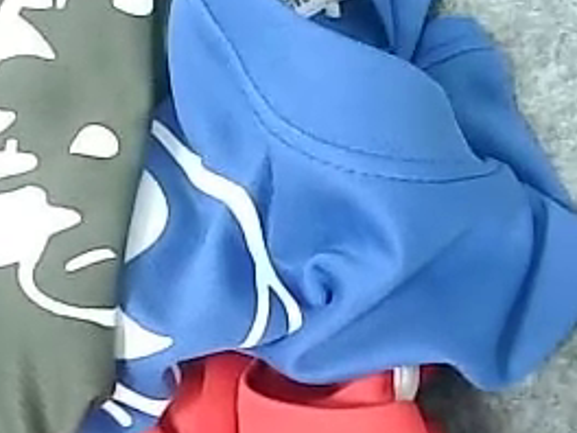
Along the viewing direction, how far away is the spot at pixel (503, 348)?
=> 219 millimeters
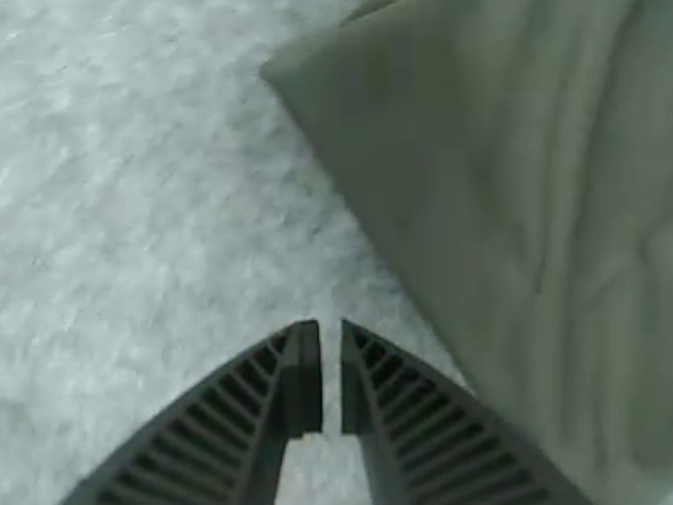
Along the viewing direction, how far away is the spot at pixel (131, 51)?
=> 226 millimeters
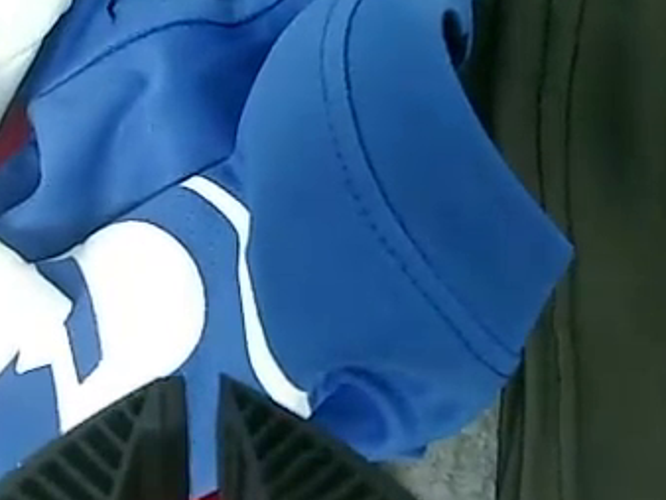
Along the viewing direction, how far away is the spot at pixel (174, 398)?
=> 123 millimeters
